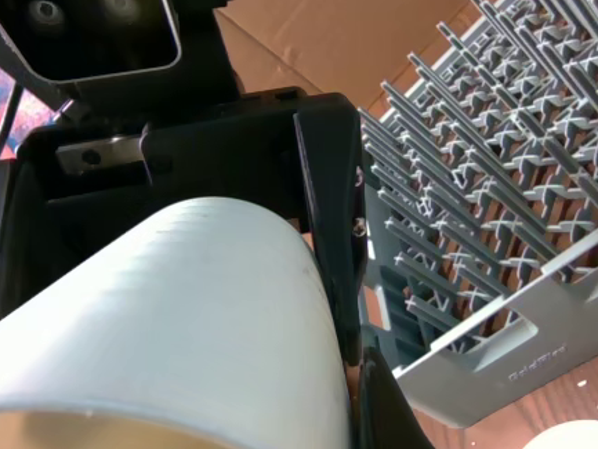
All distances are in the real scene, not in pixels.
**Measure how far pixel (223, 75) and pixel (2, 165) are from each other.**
0.07m.

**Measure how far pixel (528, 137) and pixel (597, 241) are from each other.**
0.23m.

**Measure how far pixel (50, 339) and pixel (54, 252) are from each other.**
0.10m.

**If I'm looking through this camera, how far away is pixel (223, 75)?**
0.15m.

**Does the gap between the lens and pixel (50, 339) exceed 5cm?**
Yes.

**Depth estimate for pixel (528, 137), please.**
0.45m.

